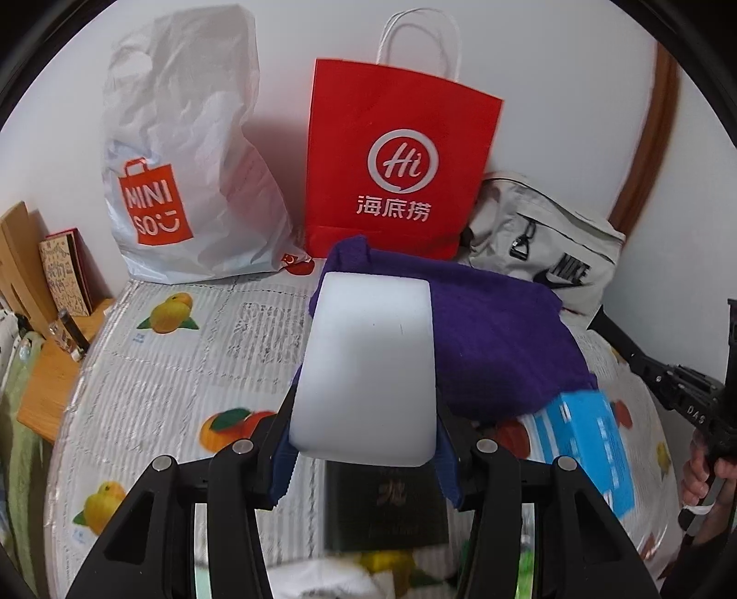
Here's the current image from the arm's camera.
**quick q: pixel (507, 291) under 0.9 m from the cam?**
Yes.

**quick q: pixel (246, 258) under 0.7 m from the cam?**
Yes.

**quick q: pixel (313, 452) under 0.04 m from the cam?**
No.

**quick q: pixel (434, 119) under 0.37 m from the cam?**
Yes.

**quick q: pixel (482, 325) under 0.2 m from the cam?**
No.

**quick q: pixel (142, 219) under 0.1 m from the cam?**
No.

